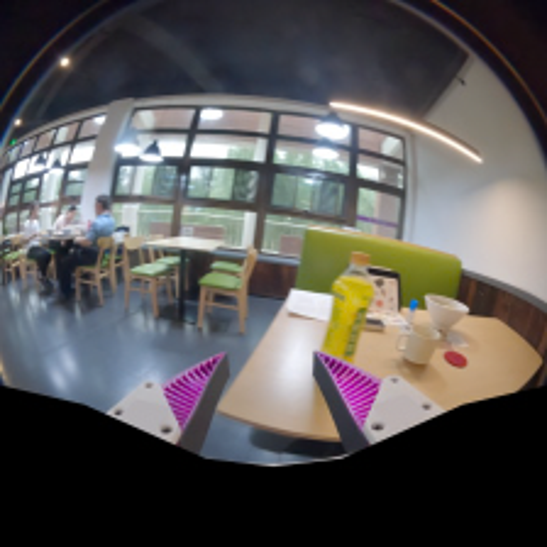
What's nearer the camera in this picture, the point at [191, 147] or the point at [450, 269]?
point at [450, 269]
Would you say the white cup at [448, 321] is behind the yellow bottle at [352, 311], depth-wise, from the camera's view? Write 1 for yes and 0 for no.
1
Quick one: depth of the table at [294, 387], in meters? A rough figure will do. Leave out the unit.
0.3
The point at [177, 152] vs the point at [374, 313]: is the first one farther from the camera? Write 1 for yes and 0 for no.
1
